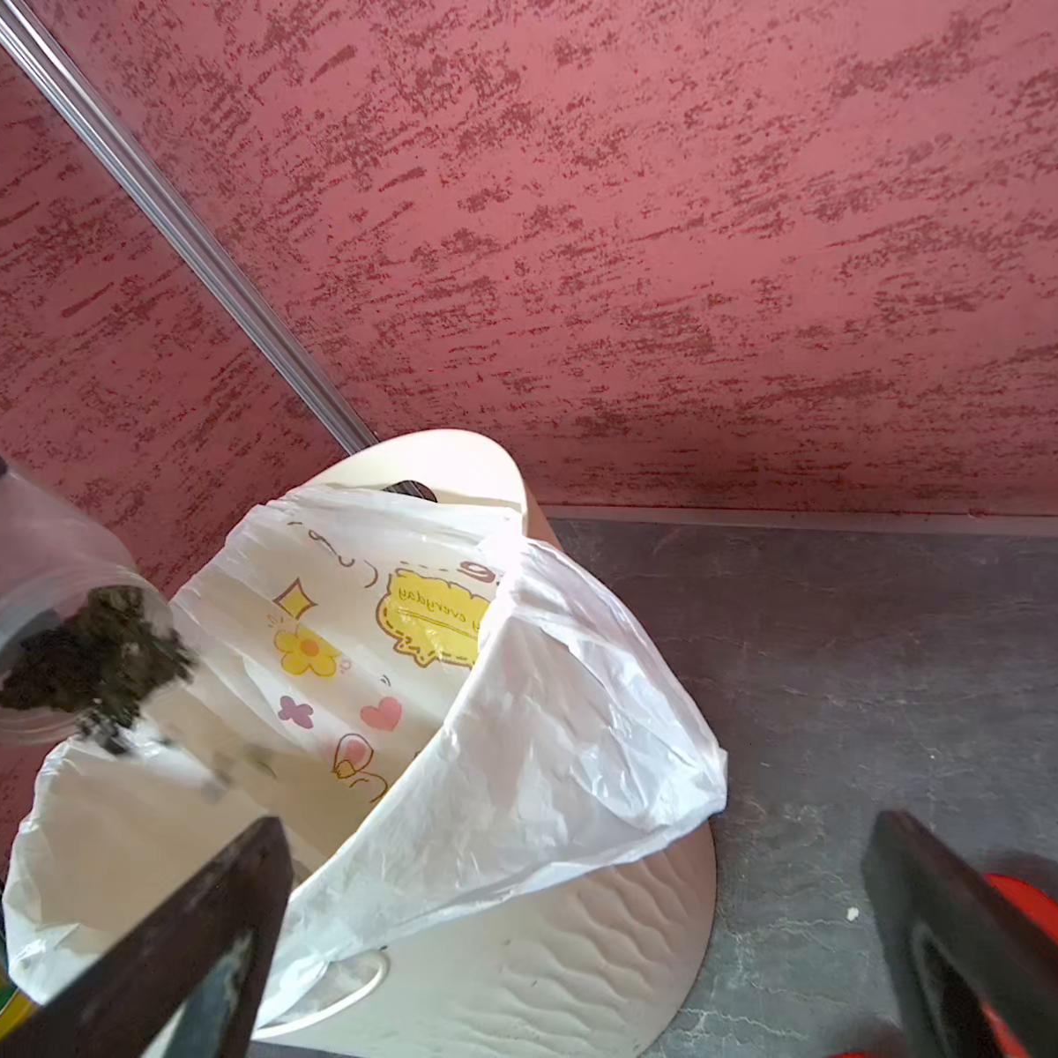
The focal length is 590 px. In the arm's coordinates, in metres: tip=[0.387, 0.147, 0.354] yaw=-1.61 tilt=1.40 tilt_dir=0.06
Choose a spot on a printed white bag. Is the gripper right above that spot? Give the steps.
Printed white bag: at (512, 734)
Spot straight below the gripper: below the image
Error right in the image ≈ -0.049 m
Error up in the image ≈ 0.065 m
Image right, in the arm's axes = (cos(yaw), sin(yaw)) = (cos(-1.61), sin(-1.61)) = (-0.039, -0.999)
Image up, in the arm's axes = (-sin(yaw), cos(yaw)) = (0.999, -0.039)
Move = error right × image right + error up × image up = -0.049 × (-0.039, -0.999) + 0.065 × (0.999, -0.039) = (0.067, 0.046) m
Goal = tip + move = (0.387, 0.147) + (0.067, 0.046) = (0.454, 0.193) m
Distance to move = √(0.067² + 0.046²) = 0.081 m
Lined up (within 0.02 m)? 0.081 ≥ 0.02, so no
